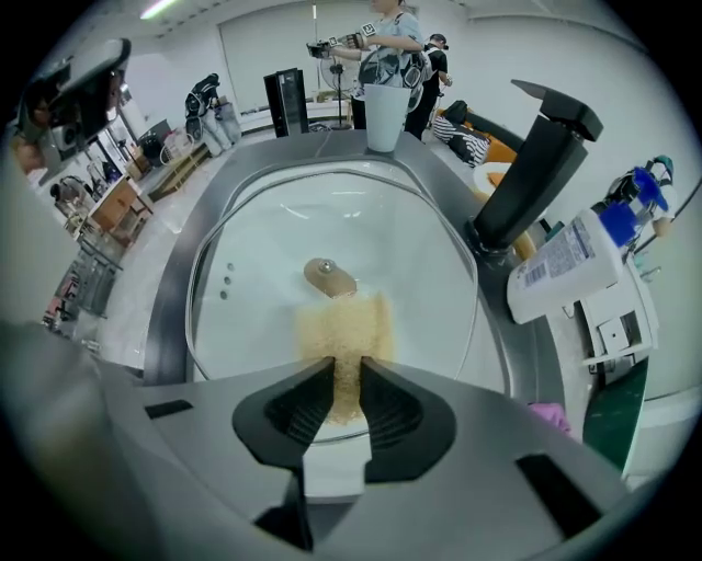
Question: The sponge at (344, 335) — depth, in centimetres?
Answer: Approx. 10.5 cm

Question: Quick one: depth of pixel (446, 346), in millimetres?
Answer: Approx. 140 mm

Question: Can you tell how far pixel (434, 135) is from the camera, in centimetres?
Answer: Approx. 234.9 cm

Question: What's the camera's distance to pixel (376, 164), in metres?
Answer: Approx. 0.273 m

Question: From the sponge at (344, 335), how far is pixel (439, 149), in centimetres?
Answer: Approx. 326.9 cm

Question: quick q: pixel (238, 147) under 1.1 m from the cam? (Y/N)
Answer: N

